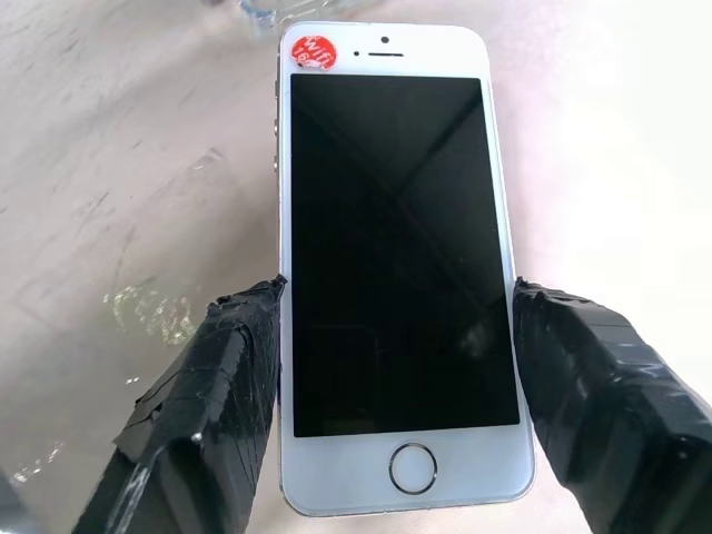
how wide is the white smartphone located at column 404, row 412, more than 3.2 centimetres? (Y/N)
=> Y
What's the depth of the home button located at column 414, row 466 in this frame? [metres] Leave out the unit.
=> 0.091
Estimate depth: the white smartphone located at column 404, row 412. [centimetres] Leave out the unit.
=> 9.3
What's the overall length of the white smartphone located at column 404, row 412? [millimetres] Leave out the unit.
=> 117
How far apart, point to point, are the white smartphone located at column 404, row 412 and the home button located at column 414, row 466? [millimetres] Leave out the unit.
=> 11
